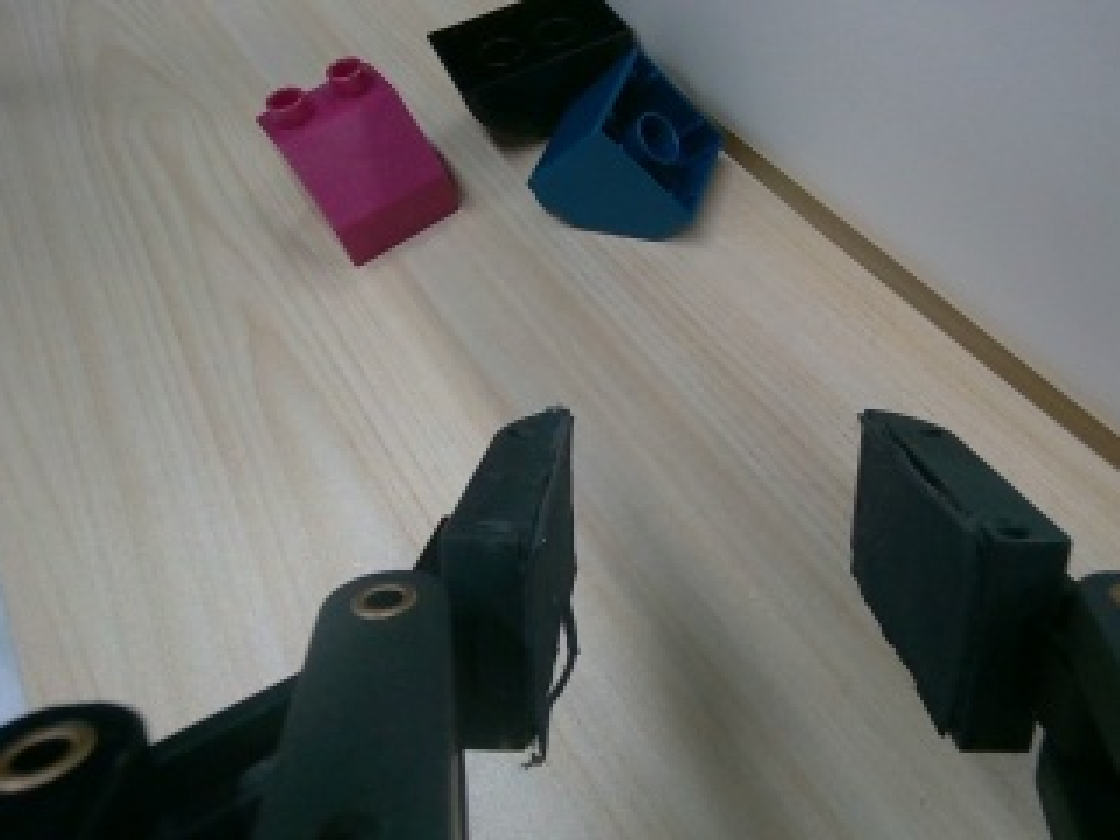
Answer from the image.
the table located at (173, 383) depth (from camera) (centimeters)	18
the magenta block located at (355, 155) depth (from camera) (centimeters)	18
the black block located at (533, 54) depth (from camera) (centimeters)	20
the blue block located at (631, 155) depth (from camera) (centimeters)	18
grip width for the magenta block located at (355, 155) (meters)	0.03
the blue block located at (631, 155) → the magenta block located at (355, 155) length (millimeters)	67
